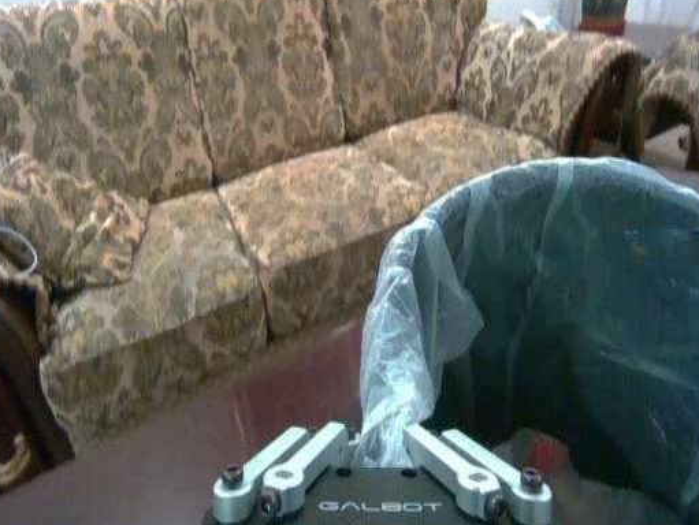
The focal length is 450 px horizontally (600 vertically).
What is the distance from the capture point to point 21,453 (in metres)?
1.040

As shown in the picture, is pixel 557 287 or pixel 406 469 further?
pixel 557 287

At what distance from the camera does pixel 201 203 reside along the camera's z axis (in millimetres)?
1490

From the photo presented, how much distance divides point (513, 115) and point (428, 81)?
37.7 centimetres

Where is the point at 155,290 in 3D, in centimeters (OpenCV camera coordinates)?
(-48.8, 5.2, 110.4)

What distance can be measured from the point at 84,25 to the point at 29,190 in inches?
19.68

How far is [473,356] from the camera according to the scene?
0.286 m

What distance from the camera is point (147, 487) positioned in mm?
640

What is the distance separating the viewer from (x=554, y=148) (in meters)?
1.525

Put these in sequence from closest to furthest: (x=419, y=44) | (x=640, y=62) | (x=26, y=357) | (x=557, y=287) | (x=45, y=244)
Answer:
(x=557, y=287) < (x=26, y=357) < (x=45, y=244) < (x=640, y=62) < (x=419, y=44)

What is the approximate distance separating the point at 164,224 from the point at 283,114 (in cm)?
54.7

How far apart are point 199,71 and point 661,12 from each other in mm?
2863

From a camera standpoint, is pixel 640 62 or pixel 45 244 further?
pixel 640 62

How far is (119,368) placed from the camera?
103.5 cm

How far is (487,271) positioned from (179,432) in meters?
0.604

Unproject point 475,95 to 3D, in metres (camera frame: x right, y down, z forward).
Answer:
(0.521, -0.523, 1.860)

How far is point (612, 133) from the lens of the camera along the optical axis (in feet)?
5.403

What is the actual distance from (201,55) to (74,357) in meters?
0.889

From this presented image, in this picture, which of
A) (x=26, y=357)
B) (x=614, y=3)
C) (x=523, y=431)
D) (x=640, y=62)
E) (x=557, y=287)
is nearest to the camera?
(x=557, y=287)

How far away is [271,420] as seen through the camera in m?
0.706

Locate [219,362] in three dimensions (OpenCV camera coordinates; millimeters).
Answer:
(-339, 195, 1145)

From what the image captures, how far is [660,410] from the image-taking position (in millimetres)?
262
